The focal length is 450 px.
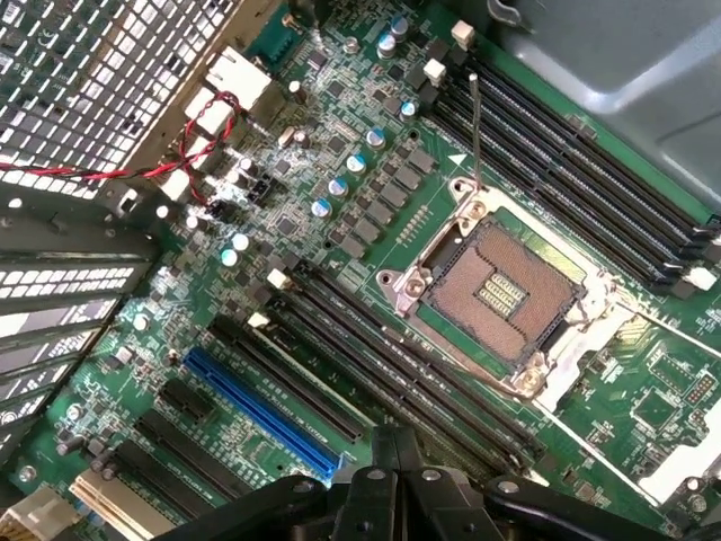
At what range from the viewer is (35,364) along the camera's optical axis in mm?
191

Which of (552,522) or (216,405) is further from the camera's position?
(216,405)

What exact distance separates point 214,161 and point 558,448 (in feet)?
0.709

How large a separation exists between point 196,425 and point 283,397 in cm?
4.7

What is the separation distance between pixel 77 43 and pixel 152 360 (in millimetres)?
148

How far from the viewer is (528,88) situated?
0.207 meters

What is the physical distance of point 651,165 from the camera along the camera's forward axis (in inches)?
8.11

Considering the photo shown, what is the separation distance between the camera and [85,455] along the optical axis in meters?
0.224

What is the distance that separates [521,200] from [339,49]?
11.3cm

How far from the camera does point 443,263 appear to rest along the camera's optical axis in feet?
0.699

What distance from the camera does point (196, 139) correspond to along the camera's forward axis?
0.203m

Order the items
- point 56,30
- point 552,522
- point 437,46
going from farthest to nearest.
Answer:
point 437,46 > point 56,30 > point 552,522

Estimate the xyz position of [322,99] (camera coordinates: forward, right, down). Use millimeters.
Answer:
(214, -18, -85)

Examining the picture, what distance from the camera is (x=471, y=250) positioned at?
0.210 m

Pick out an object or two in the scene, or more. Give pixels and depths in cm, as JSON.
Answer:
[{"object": "silver square processor socket", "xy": [506, 296], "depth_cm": 21.1}]

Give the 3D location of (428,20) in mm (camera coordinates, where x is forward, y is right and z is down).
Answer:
(210, 33, -122)

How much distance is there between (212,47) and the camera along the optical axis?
7.12 inches

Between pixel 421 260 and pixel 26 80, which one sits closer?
pixel 26 80
